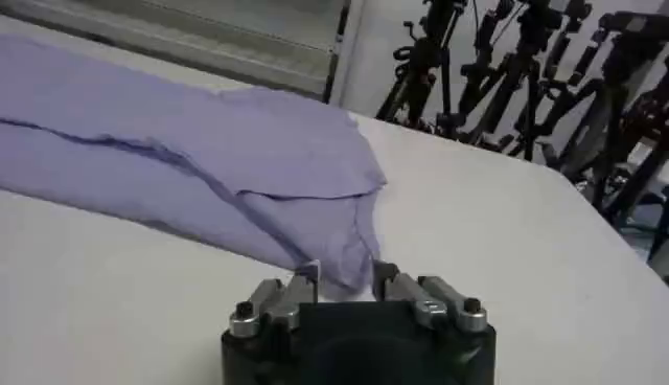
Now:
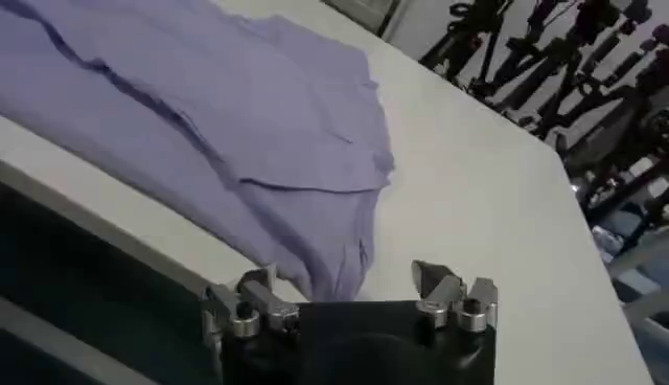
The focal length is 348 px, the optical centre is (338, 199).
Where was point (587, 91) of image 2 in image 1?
[557, 95]
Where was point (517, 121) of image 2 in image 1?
[497, 143]
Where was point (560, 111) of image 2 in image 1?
[537, 121]
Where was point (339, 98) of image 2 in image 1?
[274, 194]
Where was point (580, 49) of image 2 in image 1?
[535, 58]
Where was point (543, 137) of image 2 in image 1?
[529, 151]
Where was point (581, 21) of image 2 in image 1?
[526, 32]
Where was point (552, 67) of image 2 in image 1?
[514, 81]
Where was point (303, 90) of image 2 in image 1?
[221, 198]
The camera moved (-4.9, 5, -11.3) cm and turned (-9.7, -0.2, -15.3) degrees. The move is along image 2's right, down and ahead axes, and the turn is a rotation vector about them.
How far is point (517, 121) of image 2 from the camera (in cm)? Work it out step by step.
Match in image 1: (497, 143)
Lens distortion: small
Without the rotation = (497, 143) rotated by (9.7, 0.2, 15.3) degrees = (521, 127)
Shift in y = 127 - 121 = 6 px, too small to triangulate
Estimated depth ≈ 122.9 cm
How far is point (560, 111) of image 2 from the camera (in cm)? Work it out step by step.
Match in image 1: (537, 121)
Lens distortion: small
Without the rotation = (537, 121) rotated by (9.7, 0.2, 15.3) degrees = (569, 116)
Shift in x = 569 - 560 = 9 px, too small to triangulate
Estimated depth ≈ 124.6 cm
